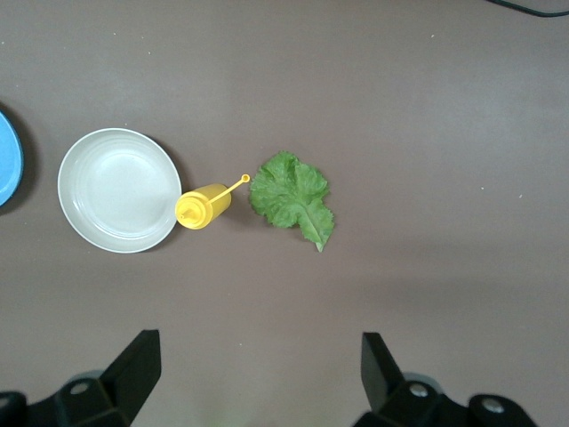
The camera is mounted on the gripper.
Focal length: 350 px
Input: How far left or right of the fingertips is the lettuce leaf at (292, 198) (cm)? Answer in JSON. Positive means right.
Output: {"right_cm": 2.3}
Input: How far is the lettuce leaf at (292, 198) displaced vertically from the end effector's aim, in the end effector frame (cm)? Answer in JSON. Count up as positive.
Output: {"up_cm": 4.0}
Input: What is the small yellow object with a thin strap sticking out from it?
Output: It looks like a small yellow squeeze bottle with a cap on a strap.
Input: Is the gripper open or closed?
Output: The gripper is open, with its two fingers held wide apart.
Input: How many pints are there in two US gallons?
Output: There are 16 US pints in two US gallons.
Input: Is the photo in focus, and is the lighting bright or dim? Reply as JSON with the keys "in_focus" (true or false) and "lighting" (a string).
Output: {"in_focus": true, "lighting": "bright"}
Input: fingertips to the lettuce leaf at (292, 198), forward component along the gripper's axis only (cm)? Answer in JSON.
Output: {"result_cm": 39.2}
